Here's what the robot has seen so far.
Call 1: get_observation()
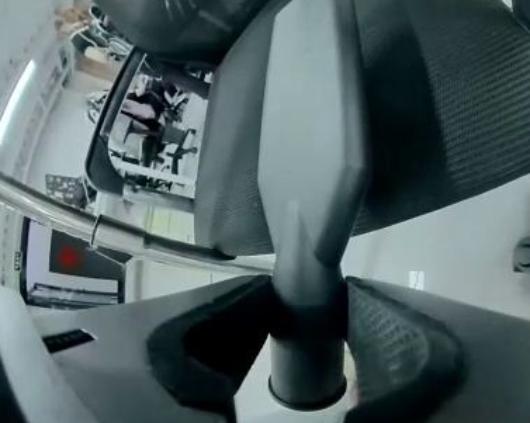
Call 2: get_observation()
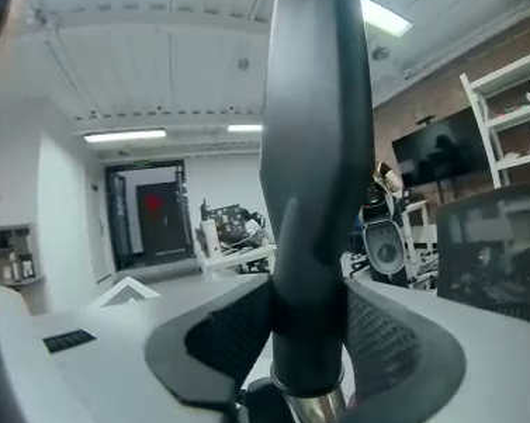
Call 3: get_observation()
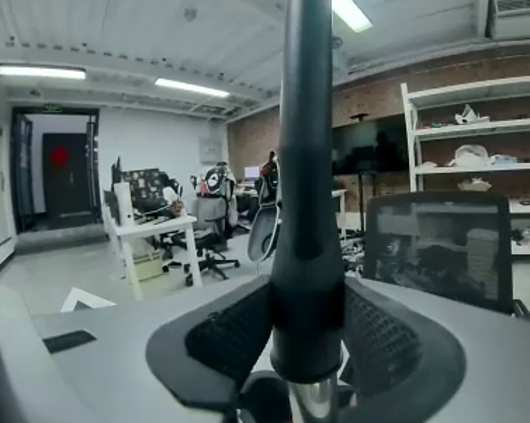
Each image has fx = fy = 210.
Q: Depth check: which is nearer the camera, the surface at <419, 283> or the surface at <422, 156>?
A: the surface at <419, 283>
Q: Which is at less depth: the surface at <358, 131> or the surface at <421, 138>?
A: the surface at <421, 138>
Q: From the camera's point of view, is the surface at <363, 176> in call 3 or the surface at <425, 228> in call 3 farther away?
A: the surface at <363, 176> in call 3
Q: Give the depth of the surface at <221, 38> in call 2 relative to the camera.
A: 193.8 centimetres
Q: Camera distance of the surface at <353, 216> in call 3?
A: 331.1 centimetres
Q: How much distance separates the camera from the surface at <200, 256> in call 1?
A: 31.7 centimetres
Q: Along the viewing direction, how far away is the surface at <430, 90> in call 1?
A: 9.2 centimetres
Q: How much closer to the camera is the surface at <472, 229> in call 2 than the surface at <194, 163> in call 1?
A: 176.7 centimetres
